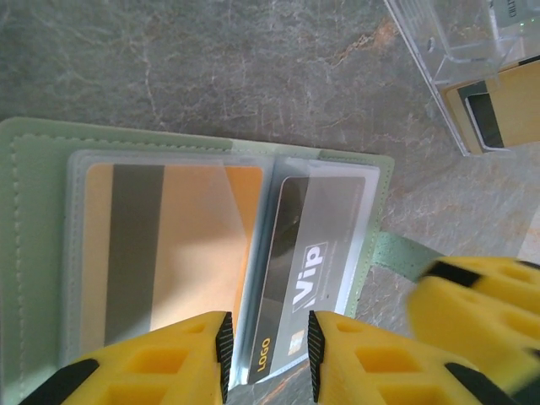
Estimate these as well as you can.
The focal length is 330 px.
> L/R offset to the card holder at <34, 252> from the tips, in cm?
left: 5.7
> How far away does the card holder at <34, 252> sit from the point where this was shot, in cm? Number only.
7.9
